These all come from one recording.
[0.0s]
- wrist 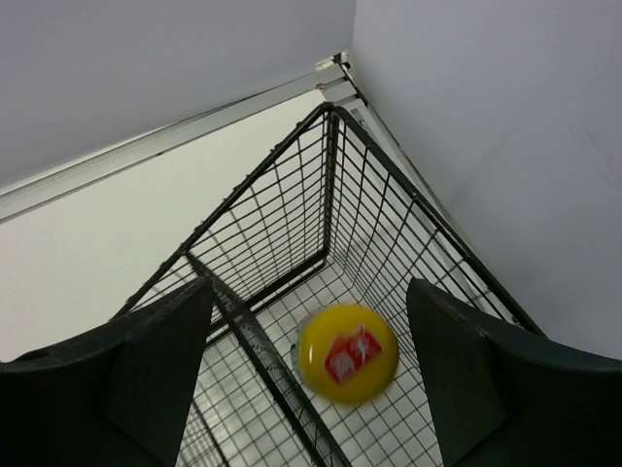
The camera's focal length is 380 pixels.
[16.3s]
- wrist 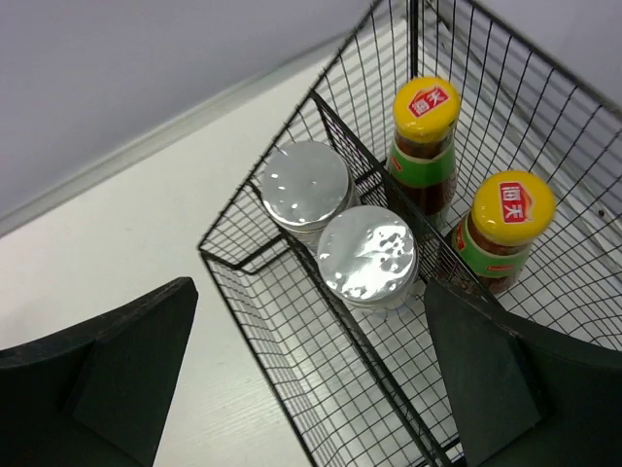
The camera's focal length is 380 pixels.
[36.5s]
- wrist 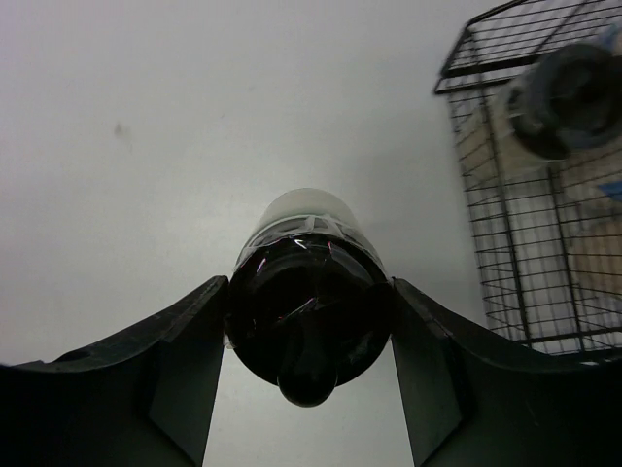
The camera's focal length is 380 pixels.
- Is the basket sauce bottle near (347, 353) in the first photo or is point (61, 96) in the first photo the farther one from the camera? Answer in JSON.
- {"estimate": "point (61, 96) in the first photo"}
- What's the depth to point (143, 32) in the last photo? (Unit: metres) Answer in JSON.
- {"estimate_m": 0.394}
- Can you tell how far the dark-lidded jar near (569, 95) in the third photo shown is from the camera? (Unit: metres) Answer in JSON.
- {"estimate_m": 0.208}
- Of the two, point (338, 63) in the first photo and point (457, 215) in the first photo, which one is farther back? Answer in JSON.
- {"estimate": "point (338, 63) in the first photo"}
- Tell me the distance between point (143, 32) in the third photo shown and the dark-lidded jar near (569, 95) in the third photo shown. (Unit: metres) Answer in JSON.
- {"estimate_m": 0.389}
